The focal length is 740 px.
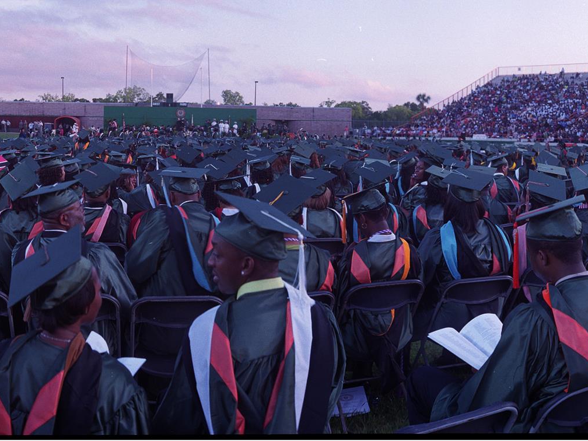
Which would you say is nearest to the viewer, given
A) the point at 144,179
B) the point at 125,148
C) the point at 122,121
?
the point at 144,179

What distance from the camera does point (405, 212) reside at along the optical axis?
8083 mm

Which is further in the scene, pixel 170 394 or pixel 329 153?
pixel 329 153

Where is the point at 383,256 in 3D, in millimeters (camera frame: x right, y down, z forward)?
(510, 208, 4390)

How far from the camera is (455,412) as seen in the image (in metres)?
2.98

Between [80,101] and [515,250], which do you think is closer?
[515,250]

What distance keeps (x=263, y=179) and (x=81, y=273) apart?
329 inches

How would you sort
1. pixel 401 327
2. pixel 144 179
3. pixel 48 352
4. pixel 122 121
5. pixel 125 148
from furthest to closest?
pixel 122 121 → pixel 125 148 → pixel 144 179 → pixel 401 327 → pixel 48 352

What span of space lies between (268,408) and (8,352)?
79cm

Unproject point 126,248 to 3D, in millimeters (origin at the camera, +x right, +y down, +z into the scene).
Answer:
(-1175, 195, 5079)

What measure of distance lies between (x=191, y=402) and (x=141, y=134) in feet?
93.8

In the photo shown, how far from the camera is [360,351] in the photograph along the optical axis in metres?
4.46

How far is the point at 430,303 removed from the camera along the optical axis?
494cm

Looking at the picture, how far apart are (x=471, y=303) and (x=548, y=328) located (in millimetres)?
1603

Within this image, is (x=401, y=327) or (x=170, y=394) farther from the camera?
(x=401, y=327)

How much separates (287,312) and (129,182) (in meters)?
5.77

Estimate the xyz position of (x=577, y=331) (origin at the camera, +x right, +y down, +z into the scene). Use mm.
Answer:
(981, 387, 2743)

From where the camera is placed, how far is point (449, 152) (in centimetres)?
1285

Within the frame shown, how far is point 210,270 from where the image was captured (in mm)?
3950

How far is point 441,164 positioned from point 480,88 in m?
52.4

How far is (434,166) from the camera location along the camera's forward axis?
310 inches

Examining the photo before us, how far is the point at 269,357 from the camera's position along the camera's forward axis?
2182mm

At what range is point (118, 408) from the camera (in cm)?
209
